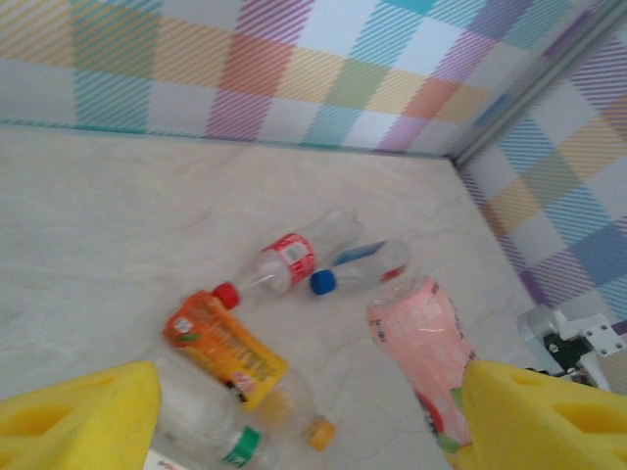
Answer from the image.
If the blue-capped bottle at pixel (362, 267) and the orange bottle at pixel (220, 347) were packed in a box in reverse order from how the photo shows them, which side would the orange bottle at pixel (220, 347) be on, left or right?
right
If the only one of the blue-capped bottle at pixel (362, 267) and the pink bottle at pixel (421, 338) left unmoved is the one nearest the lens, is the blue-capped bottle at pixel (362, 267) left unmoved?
no
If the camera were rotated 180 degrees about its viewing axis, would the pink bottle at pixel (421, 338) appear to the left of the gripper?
yes
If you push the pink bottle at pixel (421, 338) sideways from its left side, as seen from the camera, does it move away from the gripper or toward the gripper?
away from the gripper
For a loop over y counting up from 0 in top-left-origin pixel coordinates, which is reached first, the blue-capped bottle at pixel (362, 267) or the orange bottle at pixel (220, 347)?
the blue-capped bottle
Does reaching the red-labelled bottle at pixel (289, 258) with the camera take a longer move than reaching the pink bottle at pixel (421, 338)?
yes
